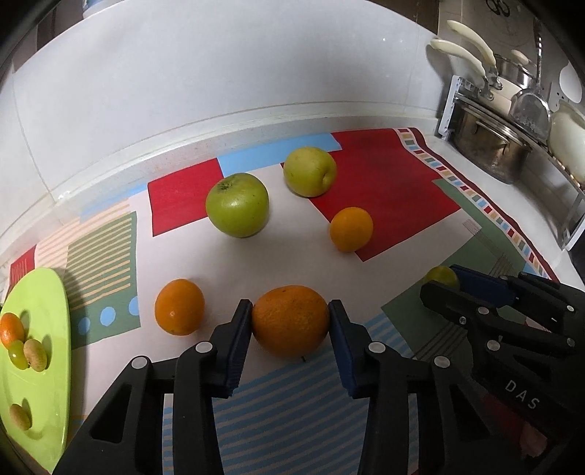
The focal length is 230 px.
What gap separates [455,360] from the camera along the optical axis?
0.110 metres

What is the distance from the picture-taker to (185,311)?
11.5 cm

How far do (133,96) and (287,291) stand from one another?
0.250 metres

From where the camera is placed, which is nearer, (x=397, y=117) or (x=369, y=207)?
(x=369, y=207)

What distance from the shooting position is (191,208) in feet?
0.658

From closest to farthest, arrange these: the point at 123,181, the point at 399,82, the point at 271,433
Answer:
the point at 271,433 < the point at 123,181 < the point at 399,82

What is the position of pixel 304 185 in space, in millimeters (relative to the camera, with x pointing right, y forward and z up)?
(13, 194, 56)

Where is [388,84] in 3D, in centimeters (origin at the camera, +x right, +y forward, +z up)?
(16.6, 27.8, 27.7)

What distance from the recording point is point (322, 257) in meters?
0.169

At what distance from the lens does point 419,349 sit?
119mm

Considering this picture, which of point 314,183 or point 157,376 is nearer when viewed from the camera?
point 157,376

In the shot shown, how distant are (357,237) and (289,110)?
204 millimetres

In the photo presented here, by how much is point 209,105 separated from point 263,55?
87mm

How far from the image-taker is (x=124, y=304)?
0.445ft

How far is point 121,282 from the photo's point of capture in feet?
0.486

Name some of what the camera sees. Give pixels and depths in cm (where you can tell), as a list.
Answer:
- green plate (40, 303)
- steel pot (490, 145)
- large orange (290, 320): 9.8 cm
- white tiled wall (219, 73): 18.4 cm
- yellow-green apple (310, 170): 18.6 cm
- patterned mat (395, 190): 22.7 cm

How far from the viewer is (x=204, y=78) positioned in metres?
0.181

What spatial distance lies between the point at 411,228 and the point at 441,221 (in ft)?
0.157
